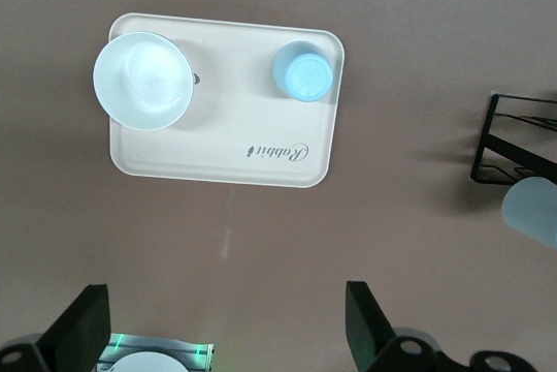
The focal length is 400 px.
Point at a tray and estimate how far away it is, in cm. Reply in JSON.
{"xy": [246, 133], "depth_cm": 55.9}
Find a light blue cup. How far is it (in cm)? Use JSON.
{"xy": [303, 74], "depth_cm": 44.5}
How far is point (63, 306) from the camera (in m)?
0.63
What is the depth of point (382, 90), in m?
0.55
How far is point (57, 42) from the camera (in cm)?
51.8
